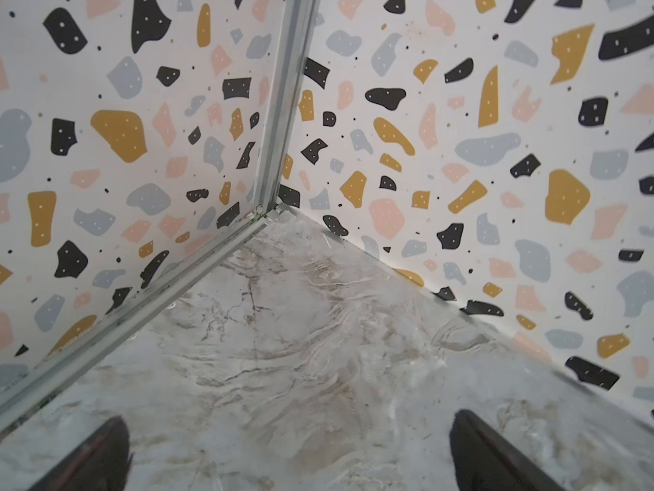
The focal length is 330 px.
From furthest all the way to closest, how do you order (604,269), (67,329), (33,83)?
(604,269), (67,329), (33,83)

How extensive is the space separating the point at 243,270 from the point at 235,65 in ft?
0.752

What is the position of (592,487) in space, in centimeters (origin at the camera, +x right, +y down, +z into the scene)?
(26.7, 23.0, 36.6)

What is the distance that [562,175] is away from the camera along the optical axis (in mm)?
399

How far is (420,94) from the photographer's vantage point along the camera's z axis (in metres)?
0.416

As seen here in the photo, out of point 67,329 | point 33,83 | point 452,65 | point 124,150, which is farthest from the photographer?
point 452,65

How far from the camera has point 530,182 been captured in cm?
41.4

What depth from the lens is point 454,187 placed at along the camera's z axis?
45.2 centimetres

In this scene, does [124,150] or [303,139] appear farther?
[303,139]

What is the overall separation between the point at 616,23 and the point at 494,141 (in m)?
0.127

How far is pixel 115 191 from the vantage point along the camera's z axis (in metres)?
0.299

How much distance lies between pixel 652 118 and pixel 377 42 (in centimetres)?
27.8

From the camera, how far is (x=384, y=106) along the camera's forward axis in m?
0.439

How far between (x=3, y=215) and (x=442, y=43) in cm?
44.6

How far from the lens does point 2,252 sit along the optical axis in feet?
0.747

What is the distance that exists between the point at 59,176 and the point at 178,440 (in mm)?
229

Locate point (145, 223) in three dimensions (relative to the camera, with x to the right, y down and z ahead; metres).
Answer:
(-0.211, -0.024, 0.356)

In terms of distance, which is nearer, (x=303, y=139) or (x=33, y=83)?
(x=33, y=83)

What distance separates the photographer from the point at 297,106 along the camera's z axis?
48.7 cm

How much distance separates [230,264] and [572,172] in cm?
40.5

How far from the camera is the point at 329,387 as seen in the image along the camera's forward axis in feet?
1.131

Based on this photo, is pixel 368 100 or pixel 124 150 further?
pixel 368 100

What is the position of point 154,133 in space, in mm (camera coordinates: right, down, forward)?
(-174, -105, 310)
